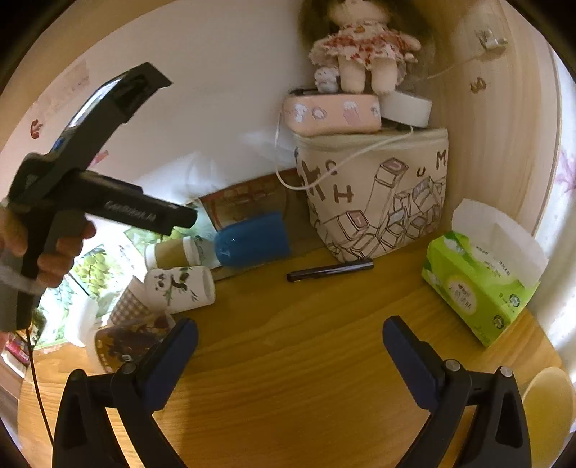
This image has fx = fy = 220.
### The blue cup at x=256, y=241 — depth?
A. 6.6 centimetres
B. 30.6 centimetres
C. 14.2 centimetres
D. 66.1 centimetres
B

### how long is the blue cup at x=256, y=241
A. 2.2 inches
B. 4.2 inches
B

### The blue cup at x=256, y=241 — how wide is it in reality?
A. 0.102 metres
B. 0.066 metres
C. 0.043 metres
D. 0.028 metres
B

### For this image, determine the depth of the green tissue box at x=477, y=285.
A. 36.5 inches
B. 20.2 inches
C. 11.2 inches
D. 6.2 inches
D

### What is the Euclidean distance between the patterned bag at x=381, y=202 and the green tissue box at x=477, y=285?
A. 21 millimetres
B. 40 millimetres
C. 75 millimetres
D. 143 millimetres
D

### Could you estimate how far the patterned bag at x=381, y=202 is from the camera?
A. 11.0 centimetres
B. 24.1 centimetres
B

